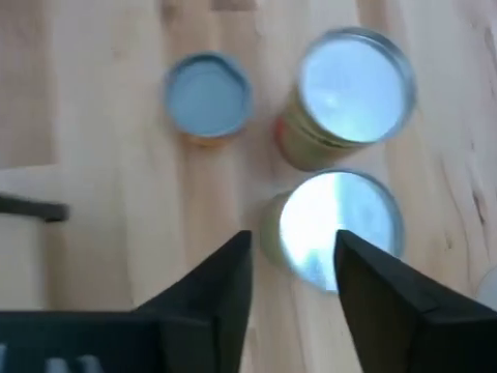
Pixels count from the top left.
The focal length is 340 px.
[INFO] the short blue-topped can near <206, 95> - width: 6.3 centimetres
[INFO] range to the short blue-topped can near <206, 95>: 24.7 centimetres
